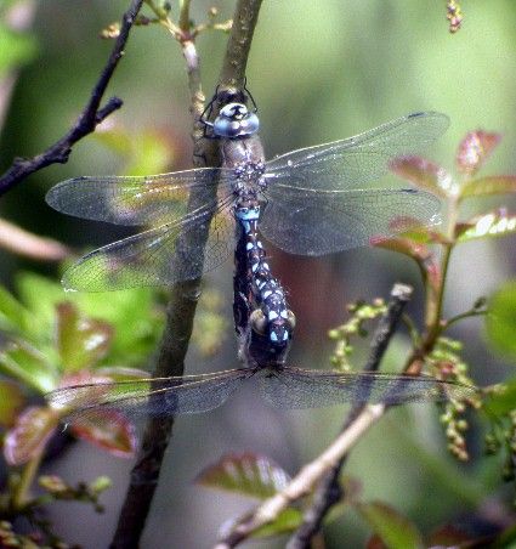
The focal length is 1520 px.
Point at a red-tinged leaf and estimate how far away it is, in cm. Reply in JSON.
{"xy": [245, 475], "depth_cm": 37.3}
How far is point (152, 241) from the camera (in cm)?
34.8
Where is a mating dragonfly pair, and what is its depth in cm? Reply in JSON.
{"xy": [248, 207], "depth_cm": 36.4}
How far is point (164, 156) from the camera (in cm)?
42.9
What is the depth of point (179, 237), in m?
0.347
